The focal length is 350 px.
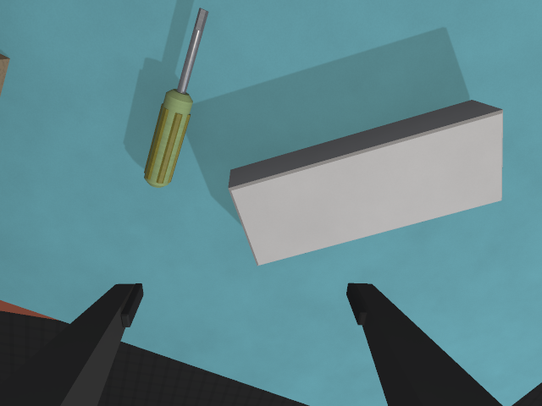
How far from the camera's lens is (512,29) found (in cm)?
19.7

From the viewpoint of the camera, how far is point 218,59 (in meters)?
0.195

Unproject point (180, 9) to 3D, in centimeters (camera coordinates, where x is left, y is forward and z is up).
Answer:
(4.7, 18.4, 10.1)

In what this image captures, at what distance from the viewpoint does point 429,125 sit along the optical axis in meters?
0.194

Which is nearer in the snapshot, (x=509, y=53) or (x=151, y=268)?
(x=509, y=53)

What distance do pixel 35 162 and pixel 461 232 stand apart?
0.942 ft

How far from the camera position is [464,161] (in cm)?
19.6

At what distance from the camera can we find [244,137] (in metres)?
0.216

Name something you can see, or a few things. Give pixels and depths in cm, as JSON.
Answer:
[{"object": "screwdriver", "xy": [174, 117], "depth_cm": 19.3}, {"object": "block", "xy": [371, 181], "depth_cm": 19.8}]

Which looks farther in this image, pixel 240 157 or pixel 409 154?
pixel 240 157

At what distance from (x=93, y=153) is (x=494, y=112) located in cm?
22.8

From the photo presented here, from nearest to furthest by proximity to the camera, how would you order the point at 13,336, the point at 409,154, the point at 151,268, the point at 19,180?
the point at 409,154, the point at 19,180, the point at 151,268, the point at 13,336

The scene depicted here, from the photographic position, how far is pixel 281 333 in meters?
0.289

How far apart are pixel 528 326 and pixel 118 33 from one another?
377 millimetres

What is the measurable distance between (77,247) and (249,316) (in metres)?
0.135

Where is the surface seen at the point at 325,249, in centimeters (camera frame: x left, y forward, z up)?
(-3.9, 25.5, -3.3)

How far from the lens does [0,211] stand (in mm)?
228

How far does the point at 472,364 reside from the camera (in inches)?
12.56
